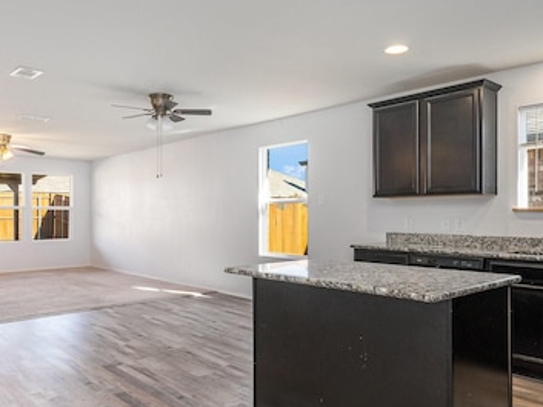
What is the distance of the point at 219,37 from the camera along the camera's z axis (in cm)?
349

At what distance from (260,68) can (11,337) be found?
354 cm

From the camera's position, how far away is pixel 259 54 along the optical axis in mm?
3886

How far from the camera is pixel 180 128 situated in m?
6.77

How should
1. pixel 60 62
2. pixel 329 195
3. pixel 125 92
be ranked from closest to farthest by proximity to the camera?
pixel 60 62 → pixel 125 92 → pixel 329 195

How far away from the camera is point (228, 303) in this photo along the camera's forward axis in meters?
6.46

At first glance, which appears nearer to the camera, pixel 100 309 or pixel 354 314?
pixel 354 314

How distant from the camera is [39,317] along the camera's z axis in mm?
5501

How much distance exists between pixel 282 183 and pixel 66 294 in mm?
3637

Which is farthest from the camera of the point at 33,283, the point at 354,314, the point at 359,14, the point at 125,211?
the point at 125,211

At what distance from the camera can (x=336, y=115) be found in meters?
5.77

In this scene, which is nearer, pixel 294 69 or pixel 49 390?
pixel 49 390

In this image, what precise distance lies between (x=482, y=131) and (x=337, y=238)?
6.79 ft

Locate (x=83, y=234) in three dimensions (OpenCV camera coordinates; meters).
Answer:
(-4.31, 0.71, 10.84)

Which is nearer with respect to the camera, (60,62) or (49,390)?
(49,390)

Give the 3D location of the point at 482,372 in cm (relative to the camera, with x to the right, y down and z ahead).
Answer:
(97, 79, 231)

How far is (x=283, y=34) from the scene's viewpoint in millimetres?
3476

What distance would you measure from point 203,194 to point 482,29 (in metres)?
5.01

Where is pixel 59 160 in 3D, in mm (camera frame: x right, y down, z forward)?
(-4711, -950, 10476)

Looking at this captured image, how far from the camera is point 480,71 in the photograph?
4441 millimetres

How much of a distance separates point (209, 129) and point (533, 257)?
475cm

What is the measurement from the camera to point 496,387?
2.44m

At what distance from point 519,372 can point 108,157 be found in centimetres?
868
